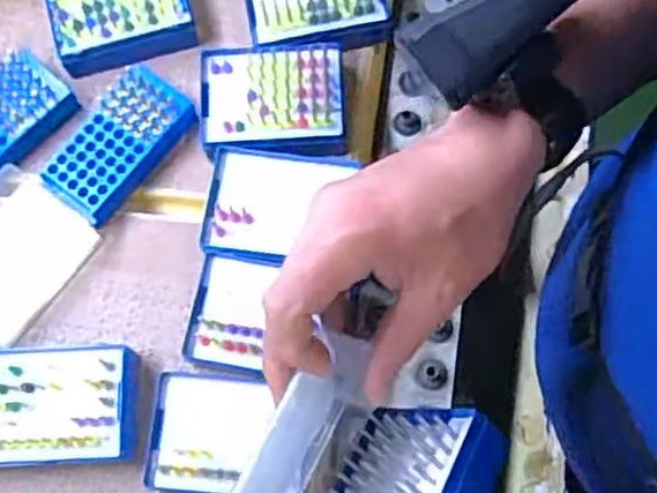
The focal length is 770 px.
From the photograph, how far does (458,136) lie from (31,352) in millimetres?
342

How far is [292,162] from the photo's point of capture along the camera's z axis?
56.8 cm

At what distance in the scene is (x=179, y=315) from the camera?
0.564 meters

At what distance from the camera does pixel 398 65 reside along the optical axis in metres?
0.625

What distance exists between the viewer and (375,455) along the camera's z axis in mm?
390

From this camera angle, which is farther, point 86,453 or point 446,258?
point 86,453

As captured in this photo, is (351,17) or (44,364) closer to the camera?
(44,364)

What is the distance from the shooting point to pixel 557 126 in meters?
0.353

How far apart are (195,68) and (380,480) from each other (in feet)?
1.261

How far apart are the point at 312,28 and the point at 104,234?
220 millimetres

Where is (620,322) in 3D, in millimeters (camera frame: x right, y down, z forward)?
(138, 36, 355)

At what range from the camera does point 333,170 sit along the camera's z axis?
0.563m

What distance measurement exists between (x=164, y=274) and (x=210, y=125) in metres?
0.115

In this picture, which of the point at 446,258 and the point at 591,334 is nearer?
the point at 446,258

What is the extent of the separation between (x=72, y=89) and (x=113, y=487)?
1.006ft

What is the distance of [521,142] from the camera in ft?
1.132

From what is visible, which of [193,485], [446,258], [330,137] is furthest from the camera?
[330,137]

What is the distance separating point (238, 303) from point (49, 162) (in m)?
0.187

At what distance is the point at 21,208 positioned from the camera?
0.592m

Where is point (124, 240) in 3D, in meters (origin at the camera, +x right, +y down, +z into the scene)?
(-0.151, -0.003, 0.584)

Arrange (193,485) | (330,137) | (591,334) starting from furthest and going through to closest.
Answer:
1. (330,137)
2. (193,485)
3. (591,334)

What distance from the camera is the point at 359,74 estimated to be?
24.47 inches

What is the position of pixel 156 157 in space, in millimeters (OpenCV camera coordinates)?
(-127, -64, 588)
